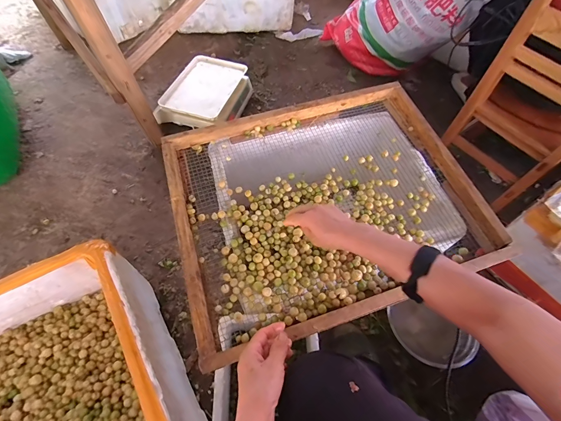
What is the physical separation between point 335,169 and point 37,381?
69.9 cm

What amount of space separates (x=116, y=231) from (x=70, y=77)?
31.01 inches

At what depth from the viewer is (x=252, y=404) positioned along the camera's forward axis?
315 millimetres

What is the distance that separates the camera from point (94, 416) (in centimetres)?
49.3

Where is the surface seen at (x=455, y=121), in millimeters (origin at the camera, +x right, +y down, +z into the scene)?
(539, -274, 898)

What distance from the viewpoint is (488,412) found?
0.540 meters

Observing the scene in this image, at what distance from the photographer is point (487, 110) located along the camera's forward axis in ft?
2.640

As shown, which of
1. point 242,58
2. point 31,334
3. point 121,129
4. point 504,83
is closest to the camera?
point 31,334

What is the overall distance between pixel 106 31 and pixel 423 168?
81.9 centimetres

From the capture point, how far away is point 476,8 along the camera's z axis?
2.955 ft

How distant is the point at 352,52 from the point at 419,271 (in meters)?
1.179

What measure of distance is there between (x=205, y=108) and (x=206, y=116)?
5.5 cm

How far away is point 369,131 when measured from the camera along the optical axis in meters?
0.684

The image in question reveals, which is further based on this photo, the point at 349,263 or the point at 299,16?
the point at 299,16

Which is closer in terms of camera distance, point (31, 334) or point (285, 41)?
point (31, 334)

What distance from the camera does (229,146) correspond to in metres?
0.667

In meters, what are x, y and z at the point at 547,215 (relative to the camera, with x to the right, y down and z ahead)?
(0.579, 0.012, 0.634)

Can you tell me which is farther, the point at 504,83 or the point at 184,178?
the point at 504,83

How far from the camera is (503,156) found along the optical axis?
3.453ft

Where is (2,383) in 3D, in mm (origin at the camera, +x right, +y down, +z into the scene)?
(-509, 316, 534)

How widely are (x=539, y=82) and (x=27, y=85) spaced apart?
1685 millimetres

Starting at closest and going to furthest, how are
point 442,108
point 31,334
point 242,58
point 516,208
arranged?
point 31,334
point 516,208
point 442,108
point 242,58

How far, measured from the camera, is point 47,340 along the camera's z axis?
0.578 meters
